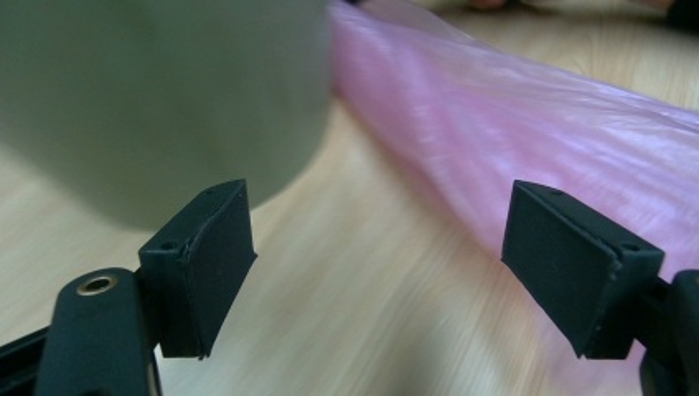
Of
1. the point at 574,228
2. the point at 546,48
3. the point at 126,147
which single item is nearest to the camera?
the point at 574,228

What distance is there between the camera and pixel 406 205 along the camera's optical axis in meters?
0.181

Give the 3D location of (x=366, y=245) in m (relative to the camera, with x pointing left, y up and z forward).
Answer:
(-0.008, -0.022, 0.169)

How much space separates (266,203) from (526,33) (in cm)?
23.1

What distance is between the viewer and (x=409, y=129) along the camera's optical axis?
0.696 ft

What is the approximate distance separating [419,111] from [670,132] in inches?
5.52

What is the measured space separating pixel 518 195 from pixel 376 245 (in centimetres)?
8.6

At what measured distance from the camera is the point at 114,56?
0.104 meters

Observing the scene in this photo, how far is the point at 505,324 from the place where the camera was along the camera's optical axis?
5.73 inches

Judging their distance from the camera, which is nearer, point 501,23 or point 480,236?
point 480,236

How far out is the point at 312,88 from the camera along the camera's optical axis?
171 millimetres

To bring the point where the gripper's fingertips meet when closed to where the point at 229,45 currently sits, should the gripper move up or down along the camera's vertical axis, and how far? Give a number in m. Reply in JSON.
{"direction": "up", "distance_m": 0.059}

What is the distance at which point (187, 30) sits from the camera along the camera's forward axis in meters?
0.107

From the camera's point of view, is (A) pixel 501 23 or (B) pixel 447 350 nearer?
(B) pixel 447 350

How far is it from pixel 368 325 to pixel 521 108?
0.162 meters

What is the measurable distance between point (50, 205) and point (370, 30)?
0.215 meters

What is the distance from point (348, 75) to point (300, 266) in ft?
0.436

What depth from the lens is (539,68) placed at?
241mm

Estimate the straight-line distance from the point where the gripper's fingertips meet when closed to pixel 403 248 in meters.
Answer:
0.058

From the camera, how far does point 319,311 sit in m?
0.152

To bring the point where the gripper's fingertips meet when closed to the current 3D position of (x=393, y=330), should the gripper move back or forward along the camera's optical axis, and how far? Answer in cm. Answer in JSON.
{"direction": "forward", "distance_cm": 3.2}

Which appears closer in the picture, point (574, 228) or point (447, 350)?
point (574, 228)

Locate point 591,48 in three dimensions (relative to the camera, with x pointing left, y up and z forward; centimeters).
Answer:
(-17.1, 10.6, 25.1)

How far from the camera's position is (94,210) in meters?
0.181

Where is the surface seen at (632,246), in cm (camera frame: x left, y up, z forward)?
(-5.2, -0.9, 6.5)

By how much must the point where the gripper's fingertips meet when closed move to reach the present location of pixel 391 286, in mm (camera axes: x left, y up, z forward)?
(-9, -31, 43)

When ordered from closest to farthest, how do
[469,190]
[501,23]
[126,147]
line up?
[126,147] < [469,190] < [501,23]
